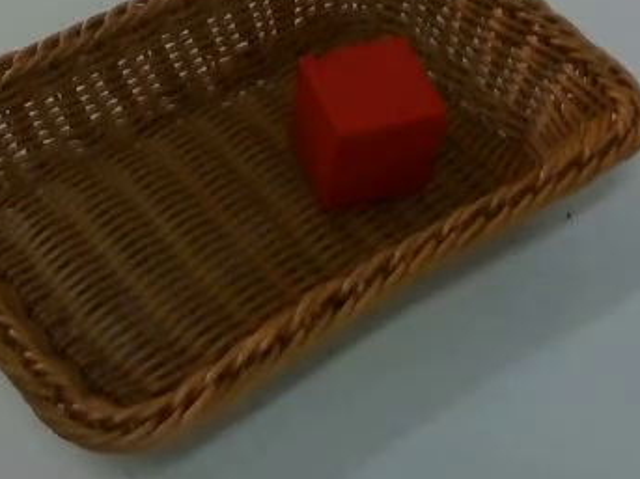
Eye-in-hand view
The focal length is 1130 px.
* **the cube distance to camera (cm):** 46.4
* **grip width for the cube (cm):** 6.6
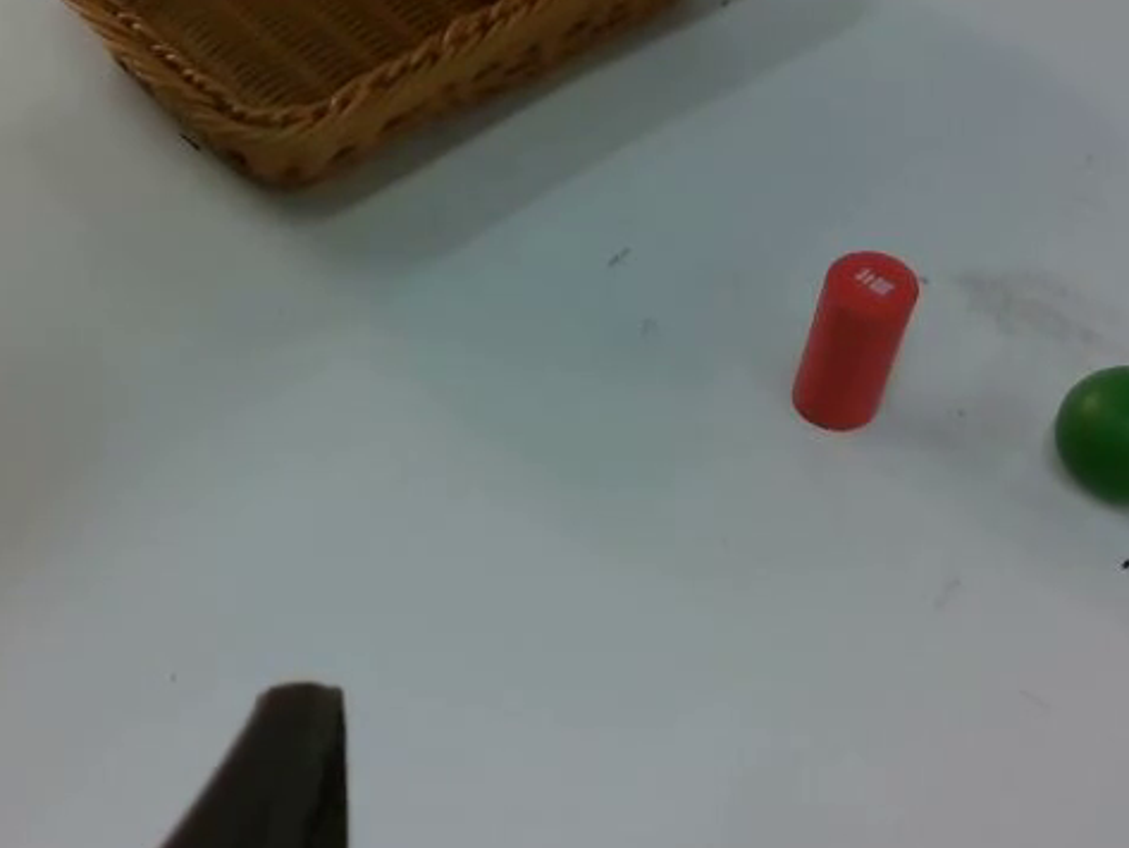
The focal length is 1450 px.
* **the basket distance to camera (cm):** 54.3
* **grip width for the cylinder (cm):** 2.8
